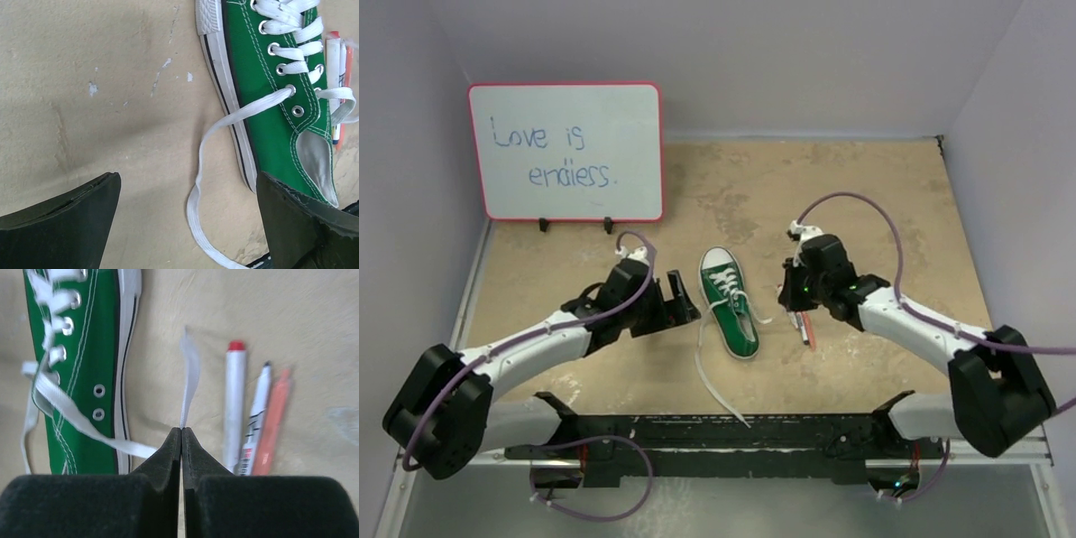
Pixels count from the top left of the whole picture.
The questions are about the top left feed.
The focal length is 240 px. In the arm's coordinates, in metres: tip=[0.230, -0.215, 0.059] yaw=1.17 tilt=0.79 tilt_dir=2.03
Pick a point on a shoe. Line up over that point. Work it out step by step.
Shoe: at (273, 84)
Where the gripper would land: (155, 155)
Gap right in the picture ≈ 0.076 m
Gap up in the picture ≈ 0.054 m
Picture right, in the arm's axes = (cos(yaw), sin(yaw)) = (cos(1.17), sin(1.17)) = (0.390, 0.921)
Picture up, in the arm's axes = (-sin(yaw), cos(yaw)) = (-0.921, 0.390)
Move = gap right × picture right + gap up × picture up = 0.076 × (0.390, 0.921) + 0.054 × (-0.921, 0.390) = (-0.020, 0.091) m
New position = tip + move = (0.230, -0.215) + (-0.020, 0.091) = (0.210, -0.124) m
Distance to move = √((-0.020)² + 0.091²) = 0.093 m
Lined up already (within 0.02 m)? 0.093 ≥ 0.02, so no
